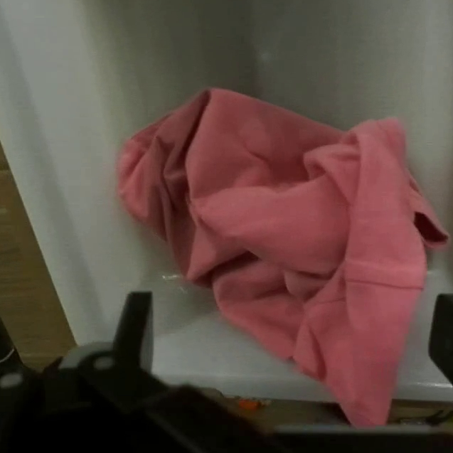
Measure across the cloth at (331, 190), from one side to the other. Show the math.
Real size ≈ 16.1 cm
Opposite edges: (226, 317), (391, 118)
Size in the image = √((391 − 226)² + (317 − 118)²) = 259 px
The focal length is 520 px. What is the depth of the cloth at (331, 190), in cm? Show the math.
Depth = focal length × real size ÷ size in the image = 520 × 16.1 ÷ 259 = 32.3 cm
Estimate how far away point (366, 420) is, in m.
0.257
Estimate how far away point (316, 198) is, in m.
0.290
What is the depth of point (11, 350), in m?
2.128
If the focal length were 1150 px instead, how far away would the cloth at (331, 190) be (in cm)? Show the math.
Depth = focal length × real size ÷ size in the image = 1150 × 16.1 ÷ 259 = 71.5 cm
